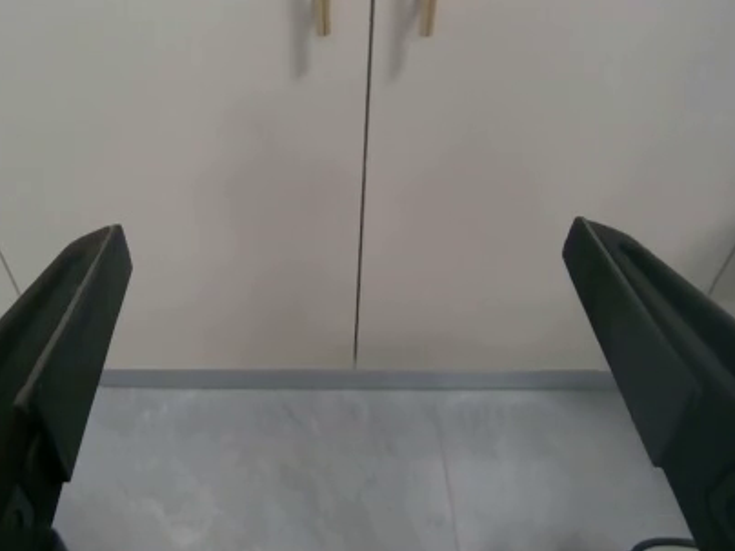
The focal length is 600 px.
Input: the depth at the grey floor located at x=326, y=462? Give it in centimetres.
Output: Approximately 85 centimetres.
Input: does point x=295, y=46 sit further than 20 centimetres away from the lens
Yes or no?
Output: yes
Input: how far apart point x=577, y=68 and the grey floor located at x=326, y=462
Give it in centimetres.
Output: I'd say 60 centimetres.
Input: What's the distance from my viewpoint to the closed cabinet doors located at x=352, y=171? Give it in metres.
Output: Somewhere near 0.60 metres.
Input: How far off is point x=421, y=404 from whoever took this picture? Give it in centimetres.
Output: Around 93 centimetres.
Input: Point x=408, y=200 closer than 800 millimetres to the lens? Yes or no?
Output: yes
